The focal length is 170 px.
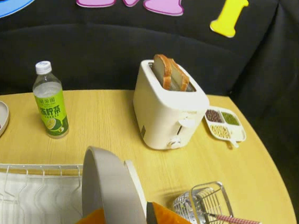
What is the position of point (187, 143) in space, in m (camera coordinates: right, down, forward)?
(0.106, 0.096, 0.455)

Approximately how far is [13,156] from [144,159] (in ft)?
1.021

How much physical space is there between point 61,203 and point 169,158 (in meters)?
0.268

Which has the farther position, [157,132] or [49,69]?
[157,132]

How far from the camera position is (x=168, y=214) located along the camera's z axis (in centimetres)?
10.2

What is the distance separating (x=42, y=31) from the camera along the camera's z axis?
384mm

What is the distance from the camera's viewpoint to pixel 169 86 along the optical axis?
0.363 metres

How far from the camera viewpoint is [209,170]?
39.8 centimetres

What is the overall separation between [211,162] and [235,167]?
0.084 m

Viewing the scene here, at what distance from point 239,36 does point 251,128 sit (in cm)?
48.6

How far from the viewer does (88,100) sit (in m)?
0.513

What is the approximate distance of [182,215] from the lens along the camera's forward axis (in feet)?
0.818

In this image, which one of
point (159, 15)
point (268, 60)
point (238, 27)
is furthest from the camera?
point (268, 60)

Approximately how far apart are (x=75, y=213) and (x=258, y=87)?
1040 mm

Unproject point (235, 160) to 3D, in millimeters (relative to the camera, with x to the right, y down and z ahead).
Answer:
(260, 153, 448)

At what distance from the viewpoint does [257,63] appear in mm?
808

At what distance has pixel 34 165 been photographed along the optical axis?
22.9 cm

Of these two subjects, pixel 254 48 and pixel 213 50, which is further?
pixel 254 48

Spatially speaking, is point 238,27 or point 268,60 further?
point 268,60

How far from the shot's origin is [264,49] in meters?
0.734

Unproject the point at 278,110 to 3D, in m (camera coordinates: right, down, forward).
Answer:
(0.716, -0.045, 0.755)

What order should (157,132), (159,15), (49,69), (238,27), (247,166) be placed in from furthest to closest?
(238,27) > (159,15) > (247,166) > (157,132) > (49,69)

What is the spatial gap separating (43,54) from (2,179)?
0.421m
